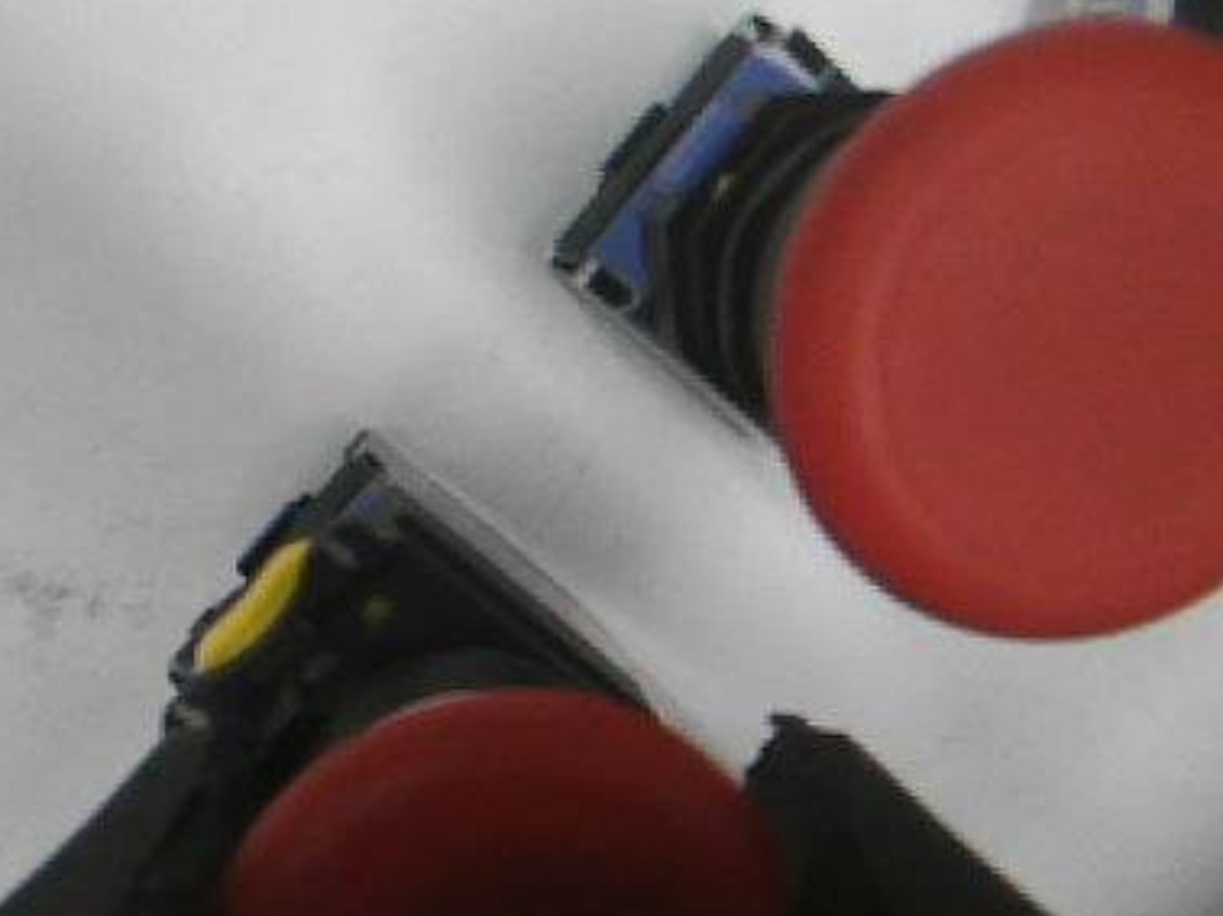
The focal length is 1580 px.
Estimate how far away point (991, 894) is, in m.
0.10
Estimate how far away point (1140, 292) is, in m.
0.10
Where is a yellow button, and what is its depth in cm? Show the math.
Position in the image: (253, 613)
Edge pixels: (200, 672), (309, 549)
Apparent size = sqrt((309 - 200)**2 + (672 - 549)**2) = 164 px
Physical size ~ 1.4 cm
Depth = focal length * physical size / apparent size = 1580 * 1.4 / 164 = 13.5 cm
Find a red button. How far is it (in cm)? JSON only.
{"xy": [1072, 344], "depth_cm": 9.5}
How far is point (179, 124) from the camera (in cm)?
15.7
